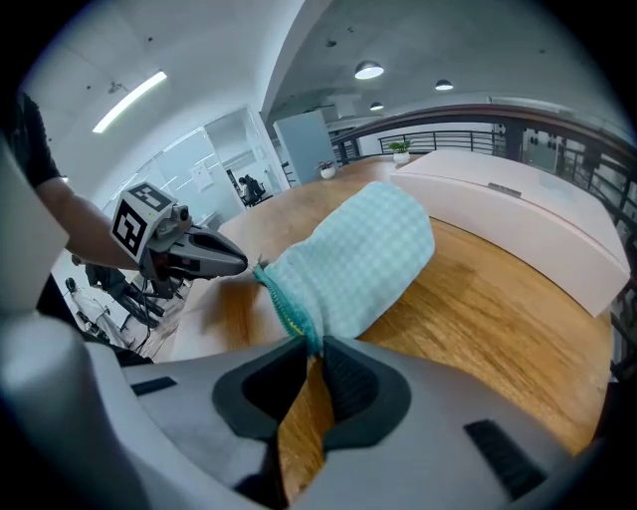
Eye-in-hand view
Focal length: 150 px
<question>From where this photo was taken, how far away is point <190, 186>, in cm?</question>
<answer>213.1 centimetres.</answer>
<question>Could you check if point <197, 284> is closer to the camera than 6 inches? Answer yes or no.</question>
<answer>No.</answer>
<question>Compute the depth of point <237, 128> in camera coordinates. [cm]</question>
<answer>312.9 centimetres.</answer>
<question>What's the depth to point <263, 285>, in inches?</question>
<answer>7.6 inches.</answer>
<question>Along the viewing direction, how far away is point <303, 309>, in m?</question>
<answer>0.128 metres.</answer>
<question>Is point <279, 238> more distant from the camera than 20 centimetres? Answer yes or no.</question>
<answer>Yes.</answer>
